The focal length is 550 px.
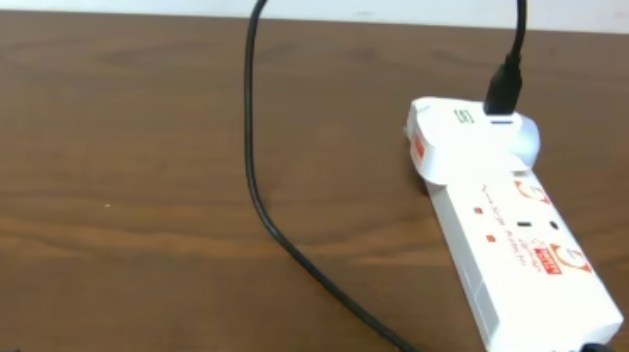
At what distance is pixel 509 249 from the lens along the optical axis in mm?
270

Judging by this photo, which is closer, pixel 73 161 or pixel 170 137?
pixel 73 161

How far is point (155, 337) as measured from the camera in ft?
0.810

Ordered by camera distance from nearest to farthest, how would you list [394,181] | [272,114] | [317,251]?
[317,251]
[394,181]
[272,114]

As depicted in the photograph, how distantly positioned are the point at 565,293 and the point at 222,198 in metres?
0.190

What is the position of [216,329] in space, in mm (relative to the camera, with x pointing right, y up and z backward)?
(-46, -72, -253)

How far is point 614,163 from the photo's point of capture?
1.314 feet

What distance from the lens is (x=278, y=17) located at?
0.570 metres

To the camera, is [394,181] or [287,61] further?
[287,61]

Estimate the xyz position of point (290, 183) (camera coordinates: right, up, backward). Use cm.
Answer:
(-1.5, -0.5, -34.7)

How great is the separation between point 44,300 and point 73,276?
0.061 ft

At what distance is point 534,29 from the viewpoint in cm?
60.0

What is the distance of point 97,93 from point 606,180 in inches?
14.91

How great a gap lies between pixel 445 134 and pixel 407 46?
236 mm

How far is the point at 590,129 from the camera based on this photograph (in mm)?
437

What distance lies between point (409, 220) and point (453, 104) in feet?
0.241

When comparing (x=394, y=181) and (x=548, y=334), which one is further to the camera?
(x=394, y=181)

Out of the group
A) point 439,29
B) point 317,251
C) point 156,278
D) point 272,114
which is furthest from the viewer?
point 439,29

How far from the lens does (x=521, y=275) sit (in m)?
0.257

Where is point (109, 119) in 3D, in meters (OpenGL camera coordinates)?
(-0.152, 0.042, -0.400)

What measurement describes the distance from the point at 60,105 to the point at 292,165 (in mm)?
193

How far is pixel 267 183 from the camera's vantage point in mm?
347

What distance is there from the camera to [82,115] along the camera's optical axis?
1.314ft
